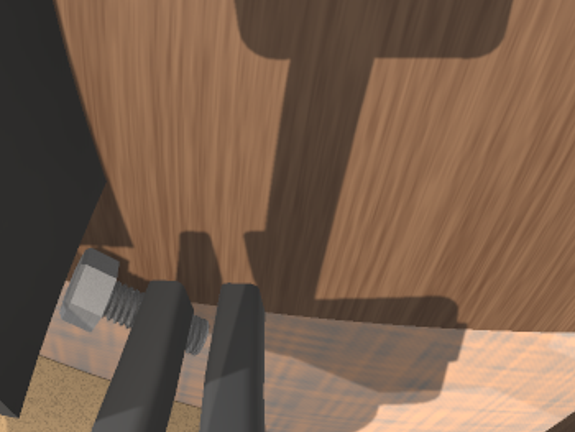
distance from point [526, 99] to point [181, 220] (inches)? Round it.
Around 3 inches.
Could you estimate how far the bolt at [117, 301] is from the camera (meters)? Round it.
0.14 meters from the camera.
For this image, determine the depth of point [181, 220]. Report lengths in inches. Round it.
I'd estimate 5 inches.
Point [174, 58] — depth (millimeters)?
Approximately 101 millimeters.
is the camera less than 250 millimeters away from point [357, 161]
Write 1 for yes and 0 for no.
1
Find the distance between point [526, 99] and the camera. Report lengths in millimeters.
Estimated at 101 millimeters.
